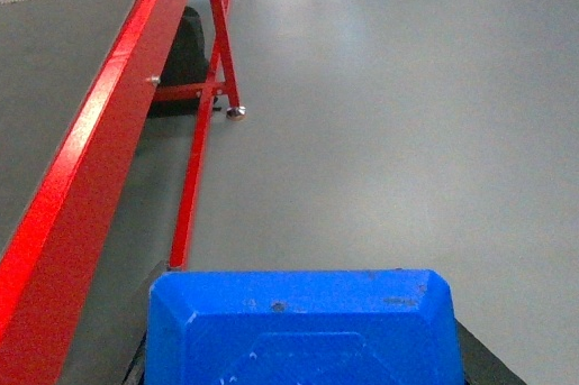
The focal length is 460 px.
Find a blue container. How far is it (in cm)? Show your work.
Pixel: (288, 348)
Opposite edges: (147, 347), (458, 347)
Apparent size = 458 - 147 = 311 px
True size ≈ 4.4 cm
Depth = focal length × true size / apparent size = 460 × 4.4 / 311 = 6.5 cm
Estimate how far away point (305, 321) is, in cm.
6.1
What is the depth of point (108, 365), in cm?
6.8
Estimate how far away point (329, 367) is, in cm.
6.0
